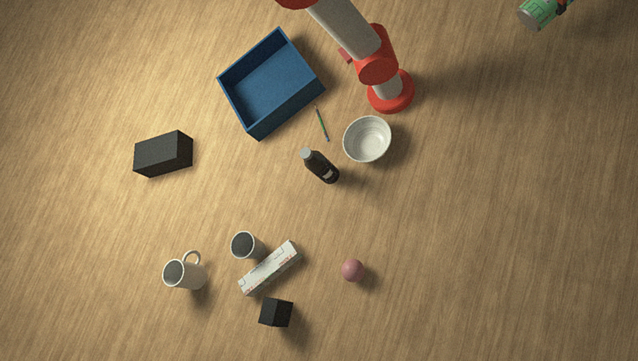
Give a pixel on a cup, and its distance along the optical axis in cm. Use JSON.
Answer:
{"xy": [245, 246], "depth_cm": 117.4}

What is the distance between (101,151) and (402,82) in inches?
44.96

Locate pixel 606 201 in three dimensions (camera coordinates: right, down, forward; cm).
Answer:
(60.5, 4.3, 88.5)

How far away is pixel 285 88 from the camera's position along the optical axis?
1321 mm

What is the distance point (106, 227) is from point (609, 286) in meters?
1.442

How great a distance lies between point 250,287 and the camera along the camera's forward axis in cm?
111.0

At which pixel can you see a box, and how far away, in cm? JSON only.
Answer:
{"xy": [270, 268], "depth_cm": 110.4}

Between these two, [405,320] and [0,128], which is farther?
[0,128]

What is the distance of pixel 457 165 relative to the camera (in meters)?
1.034

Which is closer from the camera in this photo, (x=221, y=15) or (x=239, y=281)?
(x=239, y=281)

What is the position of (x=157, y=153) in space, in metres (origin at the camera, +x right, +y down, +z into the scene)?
(-0.516, -0.085, 1.348)

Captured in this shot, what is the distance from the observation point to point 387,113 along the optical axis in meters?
1.146

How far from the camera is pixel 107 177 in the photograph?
59.88 inches

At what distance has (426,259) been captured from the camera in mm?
993

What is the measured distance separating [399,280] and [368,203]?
0.210m

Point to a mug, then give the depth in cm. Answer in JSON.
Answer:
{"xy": [190, 273], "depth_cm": 115.8}

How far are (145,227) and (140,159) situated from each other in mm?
221

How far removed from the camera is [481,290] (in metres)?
0.925

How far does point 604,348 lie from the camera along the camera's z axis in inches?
31.89

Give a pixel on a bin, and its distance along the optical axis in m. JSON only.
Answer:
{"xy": [269, 84], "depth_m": 1.352}

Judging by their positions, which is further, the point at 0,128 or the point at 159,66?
the point at 0,128
